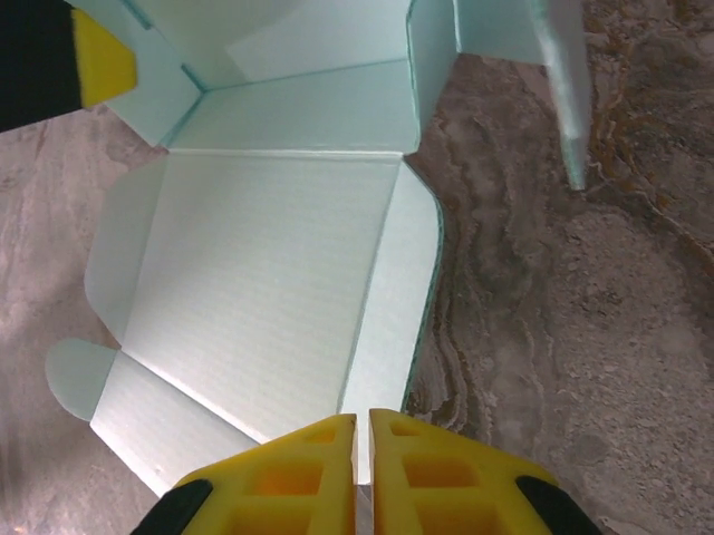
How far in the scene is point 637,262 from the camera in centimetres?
18.4

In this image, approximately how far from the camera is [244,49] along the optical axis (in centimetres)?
18.7

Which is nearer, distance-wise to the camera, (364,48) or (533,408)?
(364,48)

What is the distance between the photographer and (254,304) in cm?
16.7

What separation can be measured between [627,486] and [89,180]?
41.3 cm

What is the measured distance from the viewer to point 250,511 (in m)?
0.058

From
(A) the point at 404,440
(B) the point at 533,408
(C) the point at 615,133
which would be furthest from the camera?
(C) the point at 615,133

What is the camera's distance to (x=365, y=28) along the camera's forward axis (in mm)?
153

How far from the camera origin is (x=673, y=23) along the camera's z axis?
8.35 inches

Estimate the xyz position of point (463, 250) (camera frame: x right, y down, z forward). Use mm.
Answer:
(52, -9, 216)

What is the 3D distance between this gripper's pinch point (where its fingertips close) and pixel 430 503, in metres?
0.036

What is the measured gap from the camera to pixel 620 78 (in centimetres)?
21.3

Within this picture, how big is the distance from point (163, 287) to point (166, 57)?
0.356 feet

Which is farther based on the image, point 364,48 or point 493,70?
point 493,70

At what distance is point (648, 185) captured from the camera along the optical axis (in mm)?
192

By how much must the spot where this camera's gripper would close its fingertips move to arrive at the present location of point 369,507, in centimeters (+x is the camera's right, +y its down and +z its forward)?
(0.4, 7.1, 9.8)

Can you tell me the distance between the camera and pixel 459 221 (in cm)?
22.2

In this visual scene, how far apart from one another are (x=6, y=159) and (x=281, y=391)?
1.493ft

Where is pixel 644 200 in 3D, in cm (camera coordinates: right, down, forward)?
(12.7, -3.0, 19.1)

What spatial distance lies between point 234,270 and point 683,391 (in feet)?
0.591

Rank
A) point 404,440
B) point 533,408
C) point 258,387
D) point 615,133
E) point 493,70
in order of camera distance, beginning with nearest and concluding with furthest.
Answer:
1. point 404,440
2. point 258,387
3. point 533,408
4. point 615,133
5. point 493,70

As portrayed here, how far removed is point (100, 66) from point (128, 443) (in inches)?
6.25

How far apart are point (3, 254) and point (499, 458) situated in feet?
1.486

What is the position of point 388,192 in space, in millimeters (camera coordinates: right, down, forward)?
(10, -25, 144)

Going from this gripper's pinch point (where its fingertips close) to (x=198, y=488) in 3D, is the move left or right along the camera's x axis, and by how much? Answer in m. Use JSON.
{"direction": "left", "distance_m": 0.024}

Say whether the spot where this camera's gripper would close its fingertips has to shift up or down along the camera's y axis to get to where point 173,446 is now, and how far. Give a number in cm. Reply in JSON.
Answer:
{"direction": "down", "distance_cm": 3.6}

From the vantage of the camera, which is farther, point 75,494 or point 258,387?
point 75,494
